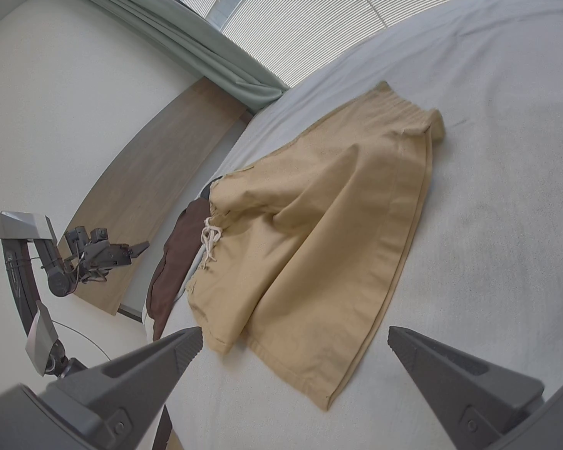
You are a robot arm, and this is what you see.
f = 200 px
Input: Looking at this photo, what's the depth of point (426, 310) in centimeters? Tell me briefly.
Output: Roughly 9.8 centimeters.
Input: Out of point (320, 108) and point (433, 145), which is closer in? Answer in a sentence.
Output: Point (433, 145) is nearer the lens.
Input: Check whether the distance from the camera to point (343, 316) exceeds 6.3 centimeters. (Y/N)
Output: Y
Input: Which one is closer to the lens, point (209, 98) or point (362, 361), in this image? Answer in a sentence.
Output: The closer one is point (362, 361).
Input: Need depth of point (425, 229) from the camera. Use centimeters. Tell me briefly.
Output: Roughly 12.5 centimeters from the viewpoint.
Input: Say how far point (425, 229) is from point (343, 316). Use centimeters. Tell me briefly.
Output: Estimated: 9.0 centimeters.
